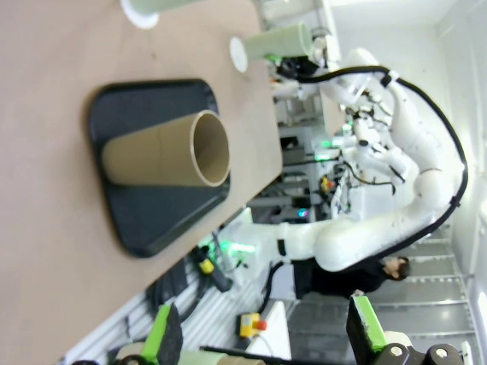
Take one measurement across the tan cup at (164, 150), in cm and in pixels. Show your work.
Physical size ≈ 7.2 cm
Endpoints: (157, 125), (175, 185)
Size in the image = √((175 − 157)² + (185 − 125)²) = 63 px
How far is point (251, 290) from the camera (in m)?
1.162
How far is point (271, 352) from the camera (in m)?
1.141
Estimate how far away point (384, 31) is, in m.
4.179
